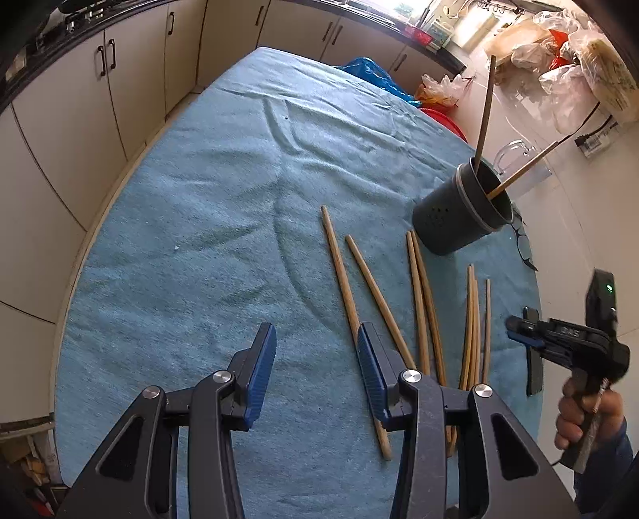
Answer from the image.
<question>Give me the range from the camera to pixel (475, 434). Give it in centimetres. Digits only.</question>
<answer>5</answer>
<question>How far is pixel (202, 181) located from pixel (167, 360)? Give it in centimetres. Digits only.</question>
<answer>15</answer>
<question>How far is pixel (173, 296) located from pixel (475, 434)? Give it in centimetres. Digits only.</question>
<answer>19</answer>
